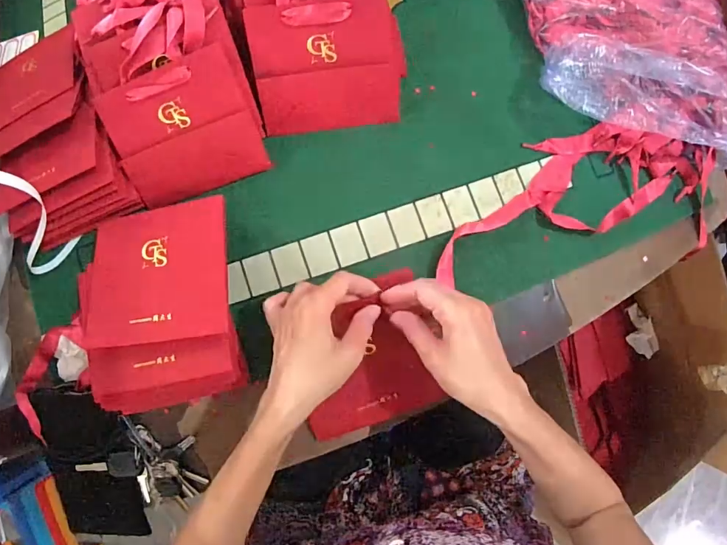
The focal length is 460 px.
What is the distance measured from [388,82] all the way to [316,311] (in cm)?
24.7

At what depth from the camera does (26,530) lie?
63.7 centimetres

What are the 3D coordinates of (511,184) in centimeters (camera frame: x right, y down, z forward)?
(16.3, -9.3, 47.1)

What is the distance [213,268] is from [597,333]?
73.2cm

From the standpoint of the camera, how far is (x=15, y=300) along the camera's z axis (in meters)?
0.433

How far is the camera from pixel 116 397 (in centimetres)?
36.8

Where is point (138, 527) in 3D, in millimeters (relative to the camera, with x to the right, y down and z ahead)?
(-247, 306, 426)

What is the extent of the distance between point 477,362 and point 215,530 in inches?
10.01

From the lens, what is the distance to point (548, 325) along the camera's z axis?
46.6 cm

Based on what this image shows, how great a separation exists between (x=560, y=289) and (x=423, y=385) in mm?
181

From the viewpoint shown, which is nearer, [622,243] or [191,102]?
[191,102]

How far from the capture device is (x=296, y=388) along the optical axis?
33.7 cm

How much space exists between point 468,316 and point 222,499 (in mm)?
248

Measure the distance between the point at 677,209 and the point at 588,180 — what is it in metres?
0.148

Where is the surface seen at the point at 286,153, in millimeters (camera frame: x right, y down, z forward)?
(-77, -123, 453)

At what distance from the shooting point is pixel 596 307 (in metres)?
0.473

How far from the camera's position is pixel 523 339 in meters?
0.464

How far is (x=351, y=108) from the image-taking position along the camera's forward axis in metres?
0.444

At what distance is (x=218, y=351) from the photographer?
374 millimetres
